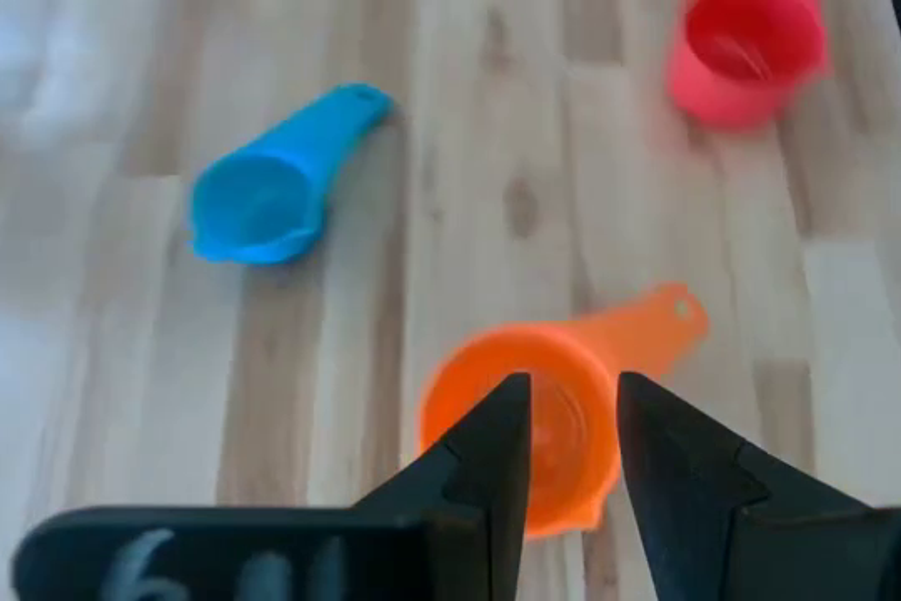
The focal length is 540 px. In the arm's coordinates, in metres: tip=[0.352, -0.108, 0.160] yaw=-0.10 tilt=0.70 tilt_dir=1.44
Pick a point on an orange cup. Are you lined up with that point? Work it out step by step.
Orange cup: pixel (564, 431)
Where the gripper would land, going straight down: (550, 453)
Gap right in the picture ≈ 0.007 m
Gap up in the picture ≈ 0.009 m
Picture right, in the arm's axes = (cos(yaw), sin(yaw)) = (cos(-0.10), sin(-0.10)) = (0.995, -0.100)
Picture up, in the arm's axes = (-sin(yaw), cos(yaw)) = (0.100, 0.995)
Move = gap right × picture right + gap up × picture up = 0.007 × (0.995, -0.100) + 0.009 × (0.100, 0.995) = (0.008, 0.008) m
Target = tip + move = (0.352, -0.108) + (0.008, 0.008) = (0.360, -0.100) m
Distance to move = √(0.008² + 0.008²) = 0.011 m
Lined up (within 0.02 m)? 0.011 < 0.02, so yes
